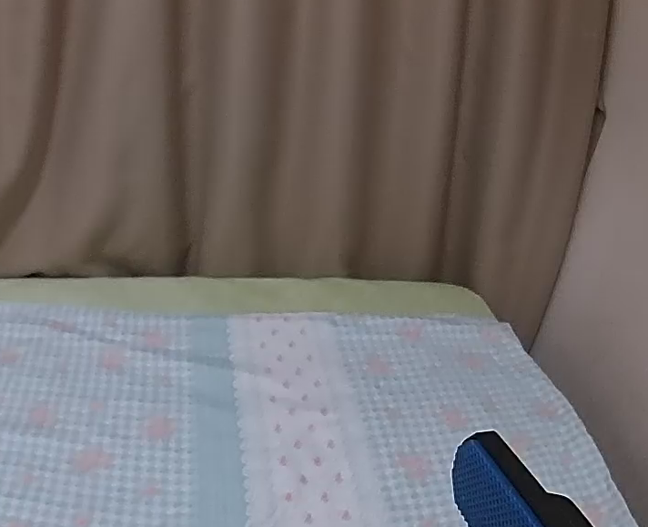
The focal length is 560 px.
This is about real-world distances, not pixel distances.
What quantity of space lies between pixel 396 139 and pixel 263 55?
12.05 inches

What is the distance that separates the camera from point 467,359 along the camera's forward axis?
0.958 m

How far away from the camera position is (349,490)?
2.244 feet

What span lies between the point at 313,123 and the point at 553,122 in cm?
47.5

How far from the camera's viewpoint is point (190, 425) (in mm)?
736

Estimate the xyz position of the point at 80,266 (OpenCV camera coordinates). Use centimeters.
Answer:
(-46.5, 0.4, 100.7)

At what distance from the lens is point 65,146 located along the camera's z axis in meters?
0.909

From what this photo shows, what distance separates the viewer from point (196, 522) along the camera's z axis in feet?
1.980

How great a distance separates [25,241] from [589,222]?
1118mm

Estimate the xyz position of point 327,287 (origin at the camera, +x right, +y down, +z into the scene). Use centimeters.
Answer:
(0.7, 4.6, 110.9)

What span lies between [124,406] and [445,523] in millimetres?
470

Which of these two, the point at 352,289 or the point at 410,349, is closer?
the point at 410,349

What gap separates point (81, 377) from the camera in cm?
77.5

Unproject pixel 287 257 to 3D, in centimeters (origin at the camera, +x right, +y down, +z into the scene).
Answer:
(-7.4, -1.3, 113.7)

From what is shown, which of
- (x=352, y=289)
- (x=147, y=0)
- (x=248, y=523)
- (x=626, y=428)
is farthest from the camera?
(x=352, y=289)

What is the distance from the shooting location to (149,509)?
1.985 ft

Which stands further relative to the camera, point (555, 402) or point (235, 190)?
point (235, 190)

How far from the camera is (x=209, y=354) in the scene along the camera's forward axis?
0.866 m

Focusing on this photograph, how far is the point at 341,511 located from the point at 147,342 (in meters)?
0.418

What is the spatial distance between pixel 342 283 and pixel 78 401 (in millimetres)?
574

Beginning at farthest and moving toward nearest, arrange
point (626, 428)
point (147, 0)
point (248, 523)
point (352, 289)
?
point (352, 289) > point (626, 428) > point (147, 0) > point (248, 523)

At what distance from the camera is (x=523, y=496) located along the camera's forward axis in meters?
0.091
